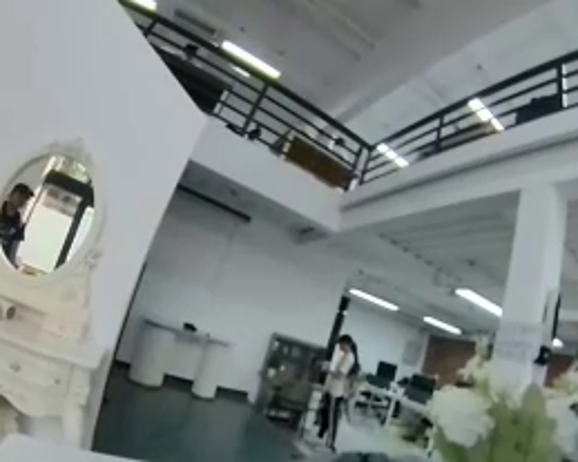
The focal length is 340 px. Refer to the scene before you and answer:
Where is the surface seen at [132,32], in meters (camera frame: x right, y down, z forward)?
(-0.888, -1.118, 1.786)

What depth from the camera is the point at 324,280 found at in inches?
201.63

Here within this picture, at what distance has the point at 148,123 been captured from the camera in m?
1.789

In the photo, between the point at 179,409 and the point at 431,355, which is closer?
the point at 179,409

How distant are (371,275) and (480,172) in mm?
2919

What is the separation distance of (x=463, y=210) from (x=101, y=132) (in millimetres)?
2514

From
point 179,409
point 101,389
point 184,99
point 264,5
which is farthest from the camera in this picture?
point 264,5

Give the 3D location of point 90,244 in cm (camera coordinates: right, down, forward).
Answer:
(-95.0, 3.7, 156.1)

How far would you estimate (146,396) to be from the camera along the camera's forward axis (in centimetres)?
329.7

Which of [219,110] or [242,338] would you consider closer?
[219,110]

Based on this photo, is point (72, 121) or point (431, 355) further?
point (431, 355)

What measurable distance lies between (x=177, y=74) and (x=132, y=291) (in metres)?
2.848

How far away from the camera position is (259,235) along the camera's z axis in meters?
4.826

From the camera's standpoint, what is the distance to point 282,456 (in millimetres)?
2817

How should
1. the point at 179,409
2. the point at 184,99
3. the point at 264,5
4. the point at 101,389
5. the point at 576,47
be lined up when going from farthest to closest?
the point at 264,5
the point at 576,47
the point at 179,409
the point at 184,99
the point at 101,389

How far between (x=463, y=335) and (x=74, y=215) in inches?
209.53

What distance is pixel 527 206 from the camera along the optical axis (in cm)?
183.8

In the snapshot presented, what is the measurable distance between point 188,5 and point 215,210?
165.71 inches

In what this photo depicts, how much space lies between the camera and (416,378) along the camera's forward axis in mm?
4990

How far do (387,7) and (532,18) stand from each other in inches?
87.57

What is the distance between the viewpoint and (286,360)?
459.8 cm

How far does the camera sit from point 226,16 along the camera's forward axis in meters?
6.090

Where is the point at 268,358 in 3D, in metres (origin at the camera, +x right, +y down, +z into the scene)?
(-0.320, 1.758, 4.507)
